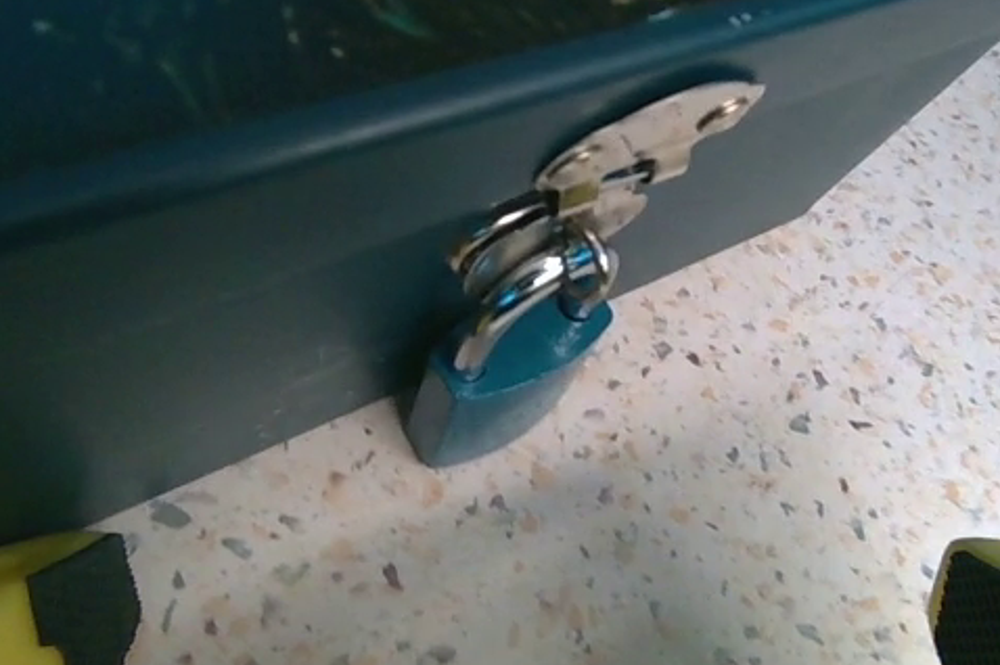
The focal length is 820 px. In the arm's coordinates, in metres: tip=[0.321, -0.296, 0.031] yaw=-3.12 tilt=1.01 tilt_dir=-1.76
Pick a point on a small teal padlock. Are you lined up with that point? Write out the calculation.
Small teal padlock: at (503, 377)
Spot straight below the gripper: (482, 600)
Offset right in the image ≈ -0.006 m (measured in the arm's xy plane; from this camera angle, the point appears right of the landing spot)
Offset up in the image ≈ 0.021 m
Image right, in the arm's axes = (cos(yaw), sin(yaw)) = (cos(-3.12), sin(-3.12)) = (-1.000, -0.022)
Image up, in the arm's axes = (-sin(yaw), cos(yaw)) = (0.022, -1.000)
Move = offset right × image right + offset up × image up = -0.006 × (-1.000, -0.022) + 0.021 × (0.022, -1.000) = (0.006, -0.021) m
New position = tip + move = (0.321, -0.296) + (0.006, -0.021) = (0.327, -0.317) m
Length of the move = √(0.006² + (-0.021)²) = 0.022 m
Lined up (within 0.02 m)? 0.022 ≥ 0.02, so no
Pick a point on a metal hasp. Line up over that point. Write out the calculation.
Metal hasp: at (651, 139)
Spot straight below the gripper: (482, 600)
Offset right in the image ≈ -0.004 m
Offset up in the image ≈ 0.027 m
Image right, in the arm's axes = (cos(yaw), sin(yaw)) = (cos(-3.12), sin(-3.12)) = (-1.000, -0.022)
Image up, in the arm's axes = (-sin(yaw), cos(yaw)) = (0.022, -1.000)
Move = offset right × image right + offset up × image up = -0.004 × (-1.000, -0.022) + 0.027 × (0.022, -1.000) = (0.005, -0.027) m
New position = tip + move = (0.321, -0.296) + (0.005, -0.027) = (0.326, -0.323) m
Length of the move = √(0.005² + (-0.027)²) = 0.027 m
Lined up already (within 0.02 m)? 0.027 ≥ 0.02, so no
